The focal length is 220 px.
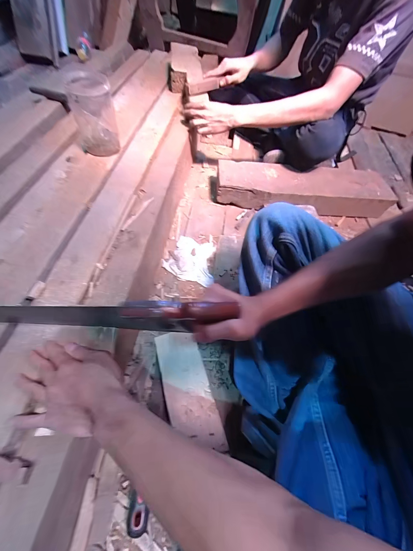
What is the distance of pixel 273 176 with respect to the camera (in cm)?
71.1

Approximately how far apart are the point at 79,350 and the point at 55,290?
0.461 feet

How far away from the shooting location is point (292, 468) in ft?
0.854

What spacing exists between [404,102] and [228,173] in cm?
109.2

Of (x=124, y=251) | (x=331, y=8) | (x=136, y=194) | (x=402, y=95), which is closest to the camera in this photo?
(x=124, y=251)

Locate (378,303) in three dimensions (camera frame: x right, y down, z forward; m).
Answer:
(0.289, 0.047, 0.375)

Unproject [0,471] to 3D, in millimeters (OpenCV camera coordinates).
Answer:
(-234, 222, 254)

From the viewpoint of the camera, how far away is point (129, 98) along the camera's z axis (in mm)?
837

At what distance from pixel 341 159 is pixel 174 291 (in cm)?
95.5

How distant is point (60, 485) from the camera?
0.904 feet

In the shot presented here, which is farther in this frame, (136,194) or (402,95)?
(402,95)

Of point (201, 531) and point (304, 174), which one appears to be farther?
point (304, 174)

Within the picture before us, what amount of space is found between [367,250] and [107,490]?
20.39 inches

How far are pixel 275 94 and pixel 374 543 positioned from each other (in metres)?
1.253

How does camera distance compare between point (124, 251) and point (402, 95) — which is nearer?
point (124, 251)

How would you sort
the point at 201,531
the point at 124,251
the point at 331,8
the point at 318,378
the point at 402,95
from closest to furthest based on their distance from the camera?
the point at 201,531 → the point at 318,378 → the point at 124,251 → the point at 331,8 → the point at 402,95

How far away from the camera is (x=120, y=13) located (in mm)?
1151

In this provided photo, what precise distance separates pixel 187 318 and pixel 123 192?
0.410 m

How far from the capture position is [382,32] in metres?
0.540

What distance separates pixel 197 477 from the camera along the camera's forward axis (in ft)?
0.585

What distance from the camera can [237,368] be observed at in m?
0.394

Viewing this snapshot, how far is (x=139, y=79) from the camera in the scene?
933mm

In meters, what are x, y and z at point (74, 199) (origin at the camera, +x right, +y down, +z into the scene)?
(-0.306, -0.176, 0.517)
